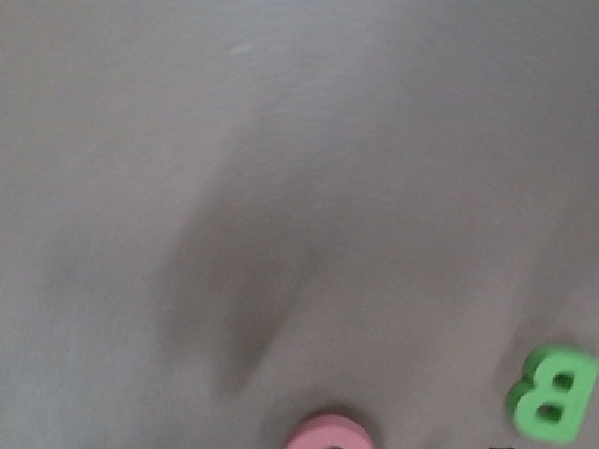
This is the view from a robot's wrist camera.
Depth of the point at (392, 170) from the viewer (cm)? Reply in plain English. It's roughly 17.7 centimetres from the lens.
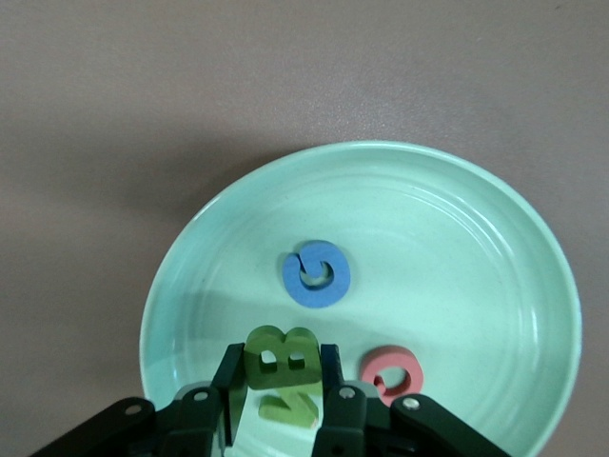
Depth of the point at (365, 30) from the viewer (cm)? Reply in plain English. It's roughly 15.7 centimetres from the lens.
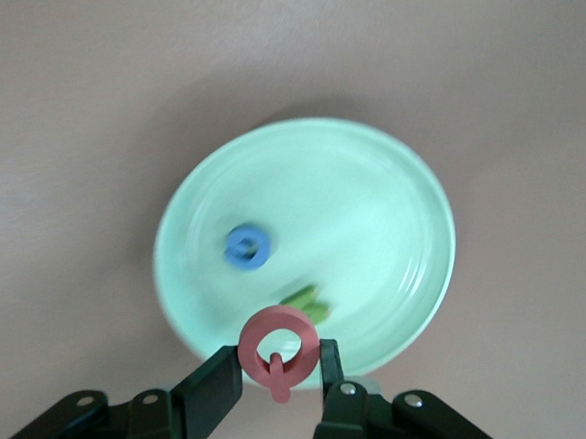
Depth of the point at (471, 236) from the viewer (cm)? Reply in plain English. It's roughly 26.9 centimetres from the lens.
